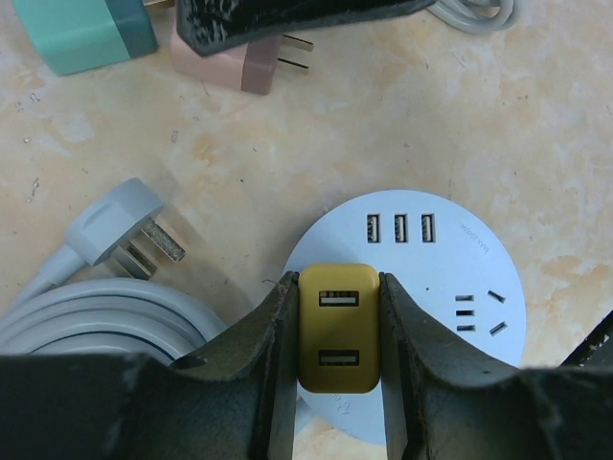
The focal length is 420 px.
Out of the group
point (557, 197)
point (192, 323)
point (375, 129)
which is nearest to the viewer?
point (192, 323)

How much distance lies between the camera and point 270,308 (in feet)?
0.36

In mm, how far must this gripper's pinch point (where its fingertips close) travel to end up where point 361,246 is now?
30

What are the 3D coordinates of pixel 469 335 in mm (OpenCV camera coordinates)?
(69, 45, 169)

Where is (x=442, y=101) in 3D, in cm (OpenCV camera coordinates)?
(7.7, -7.4, 23.0)

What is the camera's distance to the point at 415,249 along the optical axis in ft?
0.57

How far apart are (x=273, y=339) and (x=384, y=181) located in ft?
0.47

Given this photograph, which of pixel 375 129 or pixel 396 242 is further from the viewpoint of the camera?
pixel 375 129

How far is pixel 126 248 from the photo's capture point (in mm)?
184

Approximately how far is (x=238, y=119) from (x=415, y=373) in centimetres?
16.5

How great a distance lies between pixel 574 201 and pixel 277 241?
18.6 cm

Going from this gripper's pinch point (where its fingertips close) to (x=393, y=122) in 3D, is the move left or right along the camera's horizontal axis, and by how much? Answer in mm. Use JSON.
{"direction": "right", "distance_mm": 35}

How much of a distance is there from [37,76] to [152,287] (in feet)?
0.36

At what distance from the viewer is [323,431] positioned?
0.644 ft

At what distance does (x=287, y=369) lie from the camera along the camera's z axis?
0.296 ft

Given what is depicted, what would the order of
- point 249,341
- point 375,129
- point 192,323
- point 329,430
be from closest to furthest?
point 249,341, point 192,323, point 329,430, point 375,129

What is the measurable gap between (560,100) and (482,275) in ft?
0.51

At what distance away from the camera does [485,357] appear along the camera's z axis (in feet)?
0.24

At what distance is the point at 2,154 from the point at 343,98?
0.510 feet

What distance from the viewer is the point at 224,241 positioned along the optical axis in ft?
0.65

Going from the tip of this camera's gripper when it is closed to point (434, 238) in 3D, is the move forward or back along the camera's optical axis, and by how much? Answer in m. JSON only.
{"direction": "forward", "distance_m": 0.025}

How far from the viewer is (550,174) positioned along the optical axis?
241mm

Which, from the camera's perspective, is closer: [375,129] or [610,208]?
[375,129]

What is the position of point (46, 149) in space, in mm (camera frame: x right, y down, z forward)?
(-112, -34, 186)

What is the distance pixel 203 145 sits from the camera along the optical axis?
20.0 cm

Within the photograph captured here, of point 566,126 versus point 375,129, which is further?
point 566,126

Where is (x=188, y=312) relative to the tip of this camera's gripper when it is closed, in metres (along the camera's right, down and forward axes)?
(-0.056, 0.012, 0.010)
